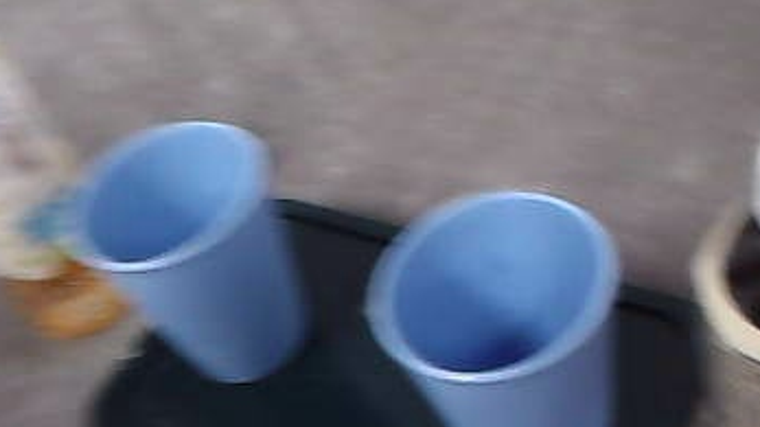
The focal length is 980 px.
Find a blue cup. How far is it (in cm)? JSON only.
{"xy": [489, 303], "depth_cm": 39.6}
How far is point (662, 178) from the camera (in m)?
0.49
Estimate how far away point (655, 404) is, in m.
0.41
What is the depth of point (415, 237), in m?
0.36
